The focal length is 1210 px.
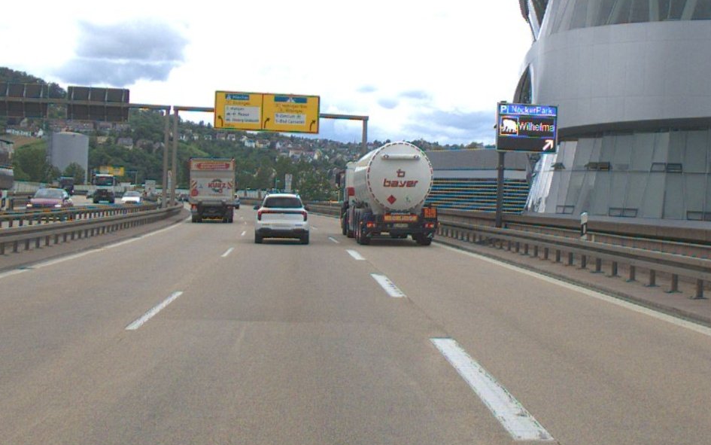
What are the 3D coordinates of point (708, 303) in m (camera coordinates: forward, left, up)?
(17.80, -5.18, -1.13)

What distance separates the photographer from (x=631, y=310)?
17.5m

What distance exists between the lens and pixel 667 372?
36.3 feet

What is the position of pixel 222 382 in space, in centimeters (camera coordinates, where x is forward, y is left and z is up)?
(1025, 112, -128)

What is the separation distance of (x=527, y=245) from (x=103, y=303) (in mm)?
18676

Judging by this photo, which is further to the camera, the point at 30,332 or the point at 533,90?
the point at 533,90

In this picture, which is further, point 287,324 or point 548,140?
point 548,140

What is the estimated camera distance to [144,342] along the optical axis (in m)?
12.9

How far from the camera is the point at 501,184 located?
42.1 m

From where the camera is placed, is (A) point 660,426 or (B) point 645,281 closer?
(A) point 660,426

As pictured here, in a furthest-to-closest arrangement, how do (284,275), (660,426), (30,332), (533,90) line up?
(533,90) > (284,275) > (30,332) > (660,426)

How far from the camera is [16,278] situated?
2203 centimetres

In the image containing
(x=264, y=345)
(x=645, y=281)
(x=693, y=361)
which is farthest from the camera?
(x=645, y=281)

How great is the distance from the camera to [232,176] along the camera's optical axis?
6908cm

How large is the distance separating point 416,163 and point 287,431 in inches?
1273

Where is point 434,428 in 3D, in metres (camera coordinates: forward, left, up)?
(8.27, -0.54, -1.33)

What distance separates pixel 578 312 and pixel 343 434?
944cm

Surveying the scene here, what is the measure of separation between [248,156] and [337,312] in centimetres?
5310

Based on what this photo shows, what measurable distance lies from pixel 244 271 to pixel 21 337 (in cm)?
1218

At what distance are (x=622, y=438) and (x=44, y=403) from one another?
421 cm

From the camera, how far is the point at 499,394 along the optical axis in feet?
31.8

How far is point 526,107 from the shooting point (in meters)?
41.8

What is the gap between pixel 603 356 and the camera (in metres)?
12.2
